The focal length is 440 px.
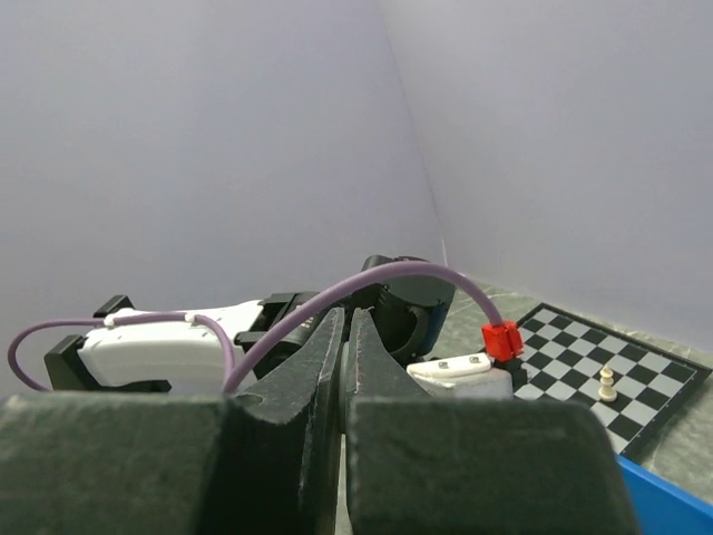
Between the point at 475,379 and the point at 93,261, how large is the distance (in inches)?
26.91

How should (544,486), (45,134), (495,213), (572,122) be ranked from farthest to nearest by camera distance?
1. (495,213)
2. (572,122)
3. (45,134)
4. (544,486)

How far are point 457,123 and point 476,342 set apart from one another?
1.512 feet

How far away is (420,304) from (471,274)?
34.55 inches

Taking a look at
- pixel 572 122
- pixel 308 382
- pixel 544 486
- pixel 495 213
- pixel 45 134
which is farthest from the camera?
pixel 495 213

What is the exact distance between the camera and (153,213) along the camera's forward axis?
0.735m

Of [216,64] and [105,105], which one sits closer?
[105,105]

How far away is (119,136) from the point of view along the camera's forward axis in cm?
68.3

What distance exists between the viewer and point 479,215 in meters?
1.003

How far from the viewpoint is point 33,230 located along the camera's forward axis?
64.3 centimetres

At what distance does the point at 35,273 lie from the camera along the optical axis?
0.655 m

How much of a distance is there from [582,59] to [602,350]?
483 mm

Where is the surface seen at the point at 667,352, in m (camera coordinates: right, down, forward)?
(0.505, 0.144, 0.722)

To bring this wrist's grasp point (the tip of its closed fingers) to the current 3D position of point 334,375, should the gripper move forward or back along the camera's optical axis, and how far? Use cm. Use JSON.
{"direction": "back", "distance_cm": 5.9}

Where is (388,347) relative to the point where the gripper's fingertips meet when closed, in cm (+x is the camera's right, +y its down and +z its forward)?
(2.2, 3.9, 16.2)

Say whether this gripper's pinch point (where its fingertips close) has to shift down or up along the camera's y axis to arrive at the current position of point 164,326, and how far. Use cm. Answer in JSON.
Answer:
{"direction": "down", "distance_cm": 3.5}

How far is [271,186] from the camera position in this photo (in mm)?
848

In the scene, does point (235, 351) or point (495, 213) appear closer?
point (235, 351)

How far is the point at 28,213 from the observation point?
635 millimetres

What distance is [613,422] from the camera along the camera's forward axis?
2.110ft

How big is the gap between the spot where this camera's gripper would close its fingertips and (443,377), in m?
0.109

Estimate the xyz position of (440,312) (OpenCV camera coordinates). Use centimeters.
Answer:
(5.2, 3.2, 30.1)

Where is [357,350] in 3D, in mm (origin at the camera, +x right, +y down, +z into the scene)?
(-2, 20, 104)

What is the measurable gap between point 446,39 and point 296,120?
1.070ft

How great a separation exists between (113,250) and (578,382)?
799mm

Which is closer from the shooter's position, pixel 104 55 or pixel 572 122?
pixel 104 55

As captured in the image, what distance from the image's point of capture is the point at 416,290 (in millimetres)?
297
